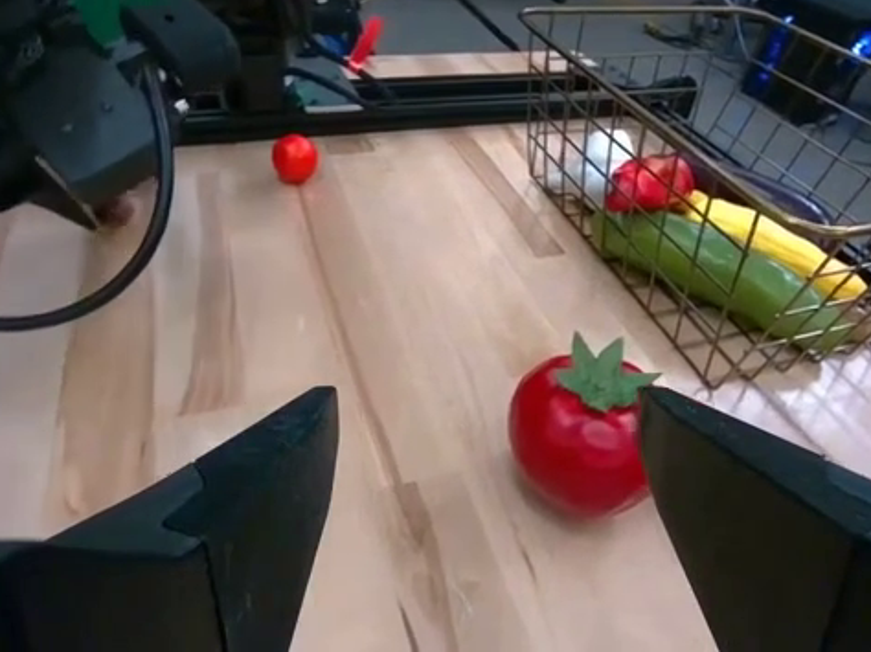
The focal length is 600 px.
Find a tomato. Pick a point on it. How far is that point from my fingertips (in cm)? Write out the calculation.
Where the fingertips would meet: pixel (503, 418), depth ≈ 10.9 cm
Tomato: pixel (293, 153), depth ≈ 43.4 cm
Ahead = object depth - fingertip depth = 43.4 - 10.9 = 32.5 cm
Right of the fingertips ≈ -12.1 cm
Down from the fingertips ≈ -13.7 cm
Straight-line distance = sqrt(ahead^2 + right^2 + down^2) = sqrt(32.5^2 + (-12.1)^2 + (-13.7)^2) = 37.3 cm
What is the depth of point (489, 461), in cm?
28.2
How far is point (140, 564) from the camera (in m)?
0.046
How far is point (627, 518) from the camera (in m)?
0.266
